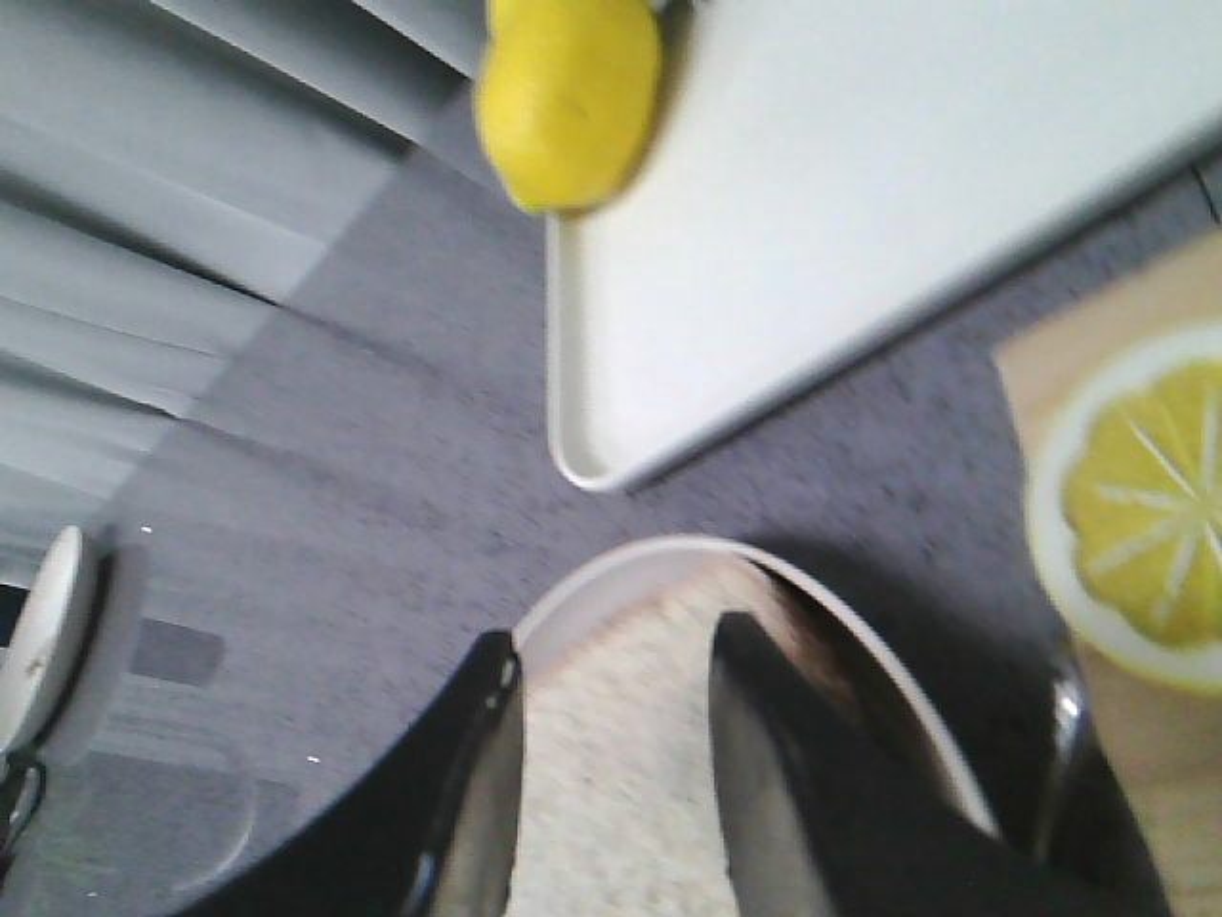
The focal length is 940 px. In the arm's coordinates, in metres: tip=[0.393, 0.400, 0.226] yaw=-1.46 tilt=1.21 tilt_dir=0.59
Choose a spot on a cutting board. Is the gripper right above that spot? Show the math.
Cutting board: pixel (1159, 734)
Spot straight below the gripper: (1074, 820)
Gap right in the image ≈ 0.022 m
Gap up in the image ≈ 0.008 m
Image right, in the arm's axes = (cos(yaw), sin(yaw)) = (cos(-1.46), sin(-1.46)) = (0.111, -0.994)
Image up, in the arm's axes = (-sin(yaw), cos(yaw)) = (0.994, 0.111)
Move = gap right * image right + gap up * image up = 0.022 * (0.111, -0.994) + 0.008 * (0.994, 0.111) = (0.010, -0.021) m
New position = tip + move = (0.393, 0.400) + (0.010, -0.021) = (0.403, 0.379) m
Length of the move = sqrt(0.010^2 + (-0.021)^2) = 0.023 m
Lined up (within 0.02 m)? 0.023 >= 0.02, so no
